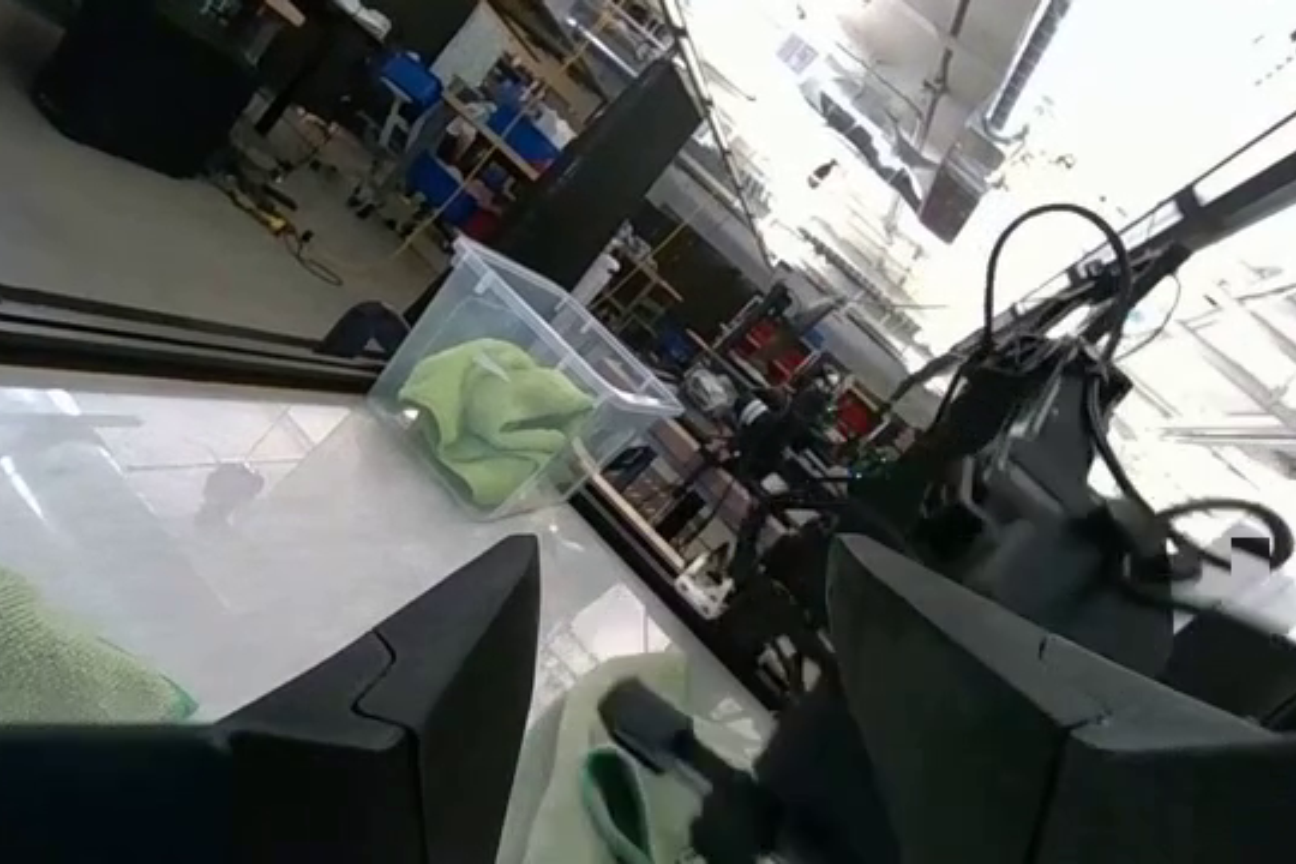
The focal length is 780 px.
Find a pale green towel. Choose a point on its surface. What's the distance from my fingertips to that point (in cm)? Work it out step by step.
Where the fingertips would meet: pixel (693, 574), depth ≈ 11.0 cm
Pale green towel: pixel (507, 409), depth ≈ 60.4 cm
Forward = object depth − fingertip depth = 60.4 − 11.0 = 49.4 cm
Right of the fingertips ≈ -9.8 cm
Down from the fingertips ≈ -4.2 cm
Total distance = √(forward² + right² + down²) = √(49.4² + (-9.8)² + (-4.2)²) = 50.5 cm
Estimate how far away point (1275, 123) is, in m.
2.814
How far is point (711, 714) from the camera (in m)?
0.639
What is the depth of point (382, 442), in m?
0.597
